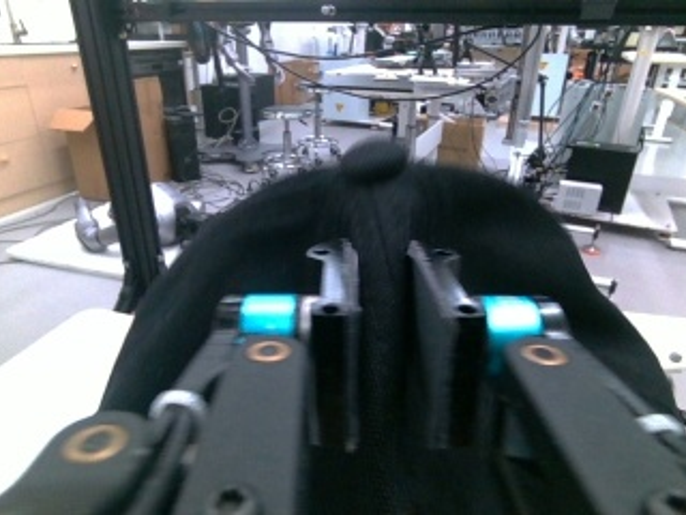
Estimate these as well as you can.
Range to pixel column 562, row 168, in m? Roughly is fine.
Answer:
Looking through the camera, pixel column 562, row 168 is about 2.80 metres away.
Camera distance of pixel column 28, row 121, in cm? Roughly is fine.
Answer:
The distance between the lens and pixel column 28, row 121 is 257 centimetres.
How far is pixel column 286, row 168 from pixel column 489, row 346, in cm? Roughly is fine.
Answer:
Going straight from pixel column 286, row 168 to pixel column 489, row 346 covers 327 centimetres.
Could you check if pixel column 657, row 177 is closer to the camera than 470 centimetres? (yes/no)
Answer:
yes
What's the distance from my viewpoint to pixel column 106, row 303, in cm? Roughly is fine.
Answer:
The depth of pixel column 106, row 303 is 176 centimetres.
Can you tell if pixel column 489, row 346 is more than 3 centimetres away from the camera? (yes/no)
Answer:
yes
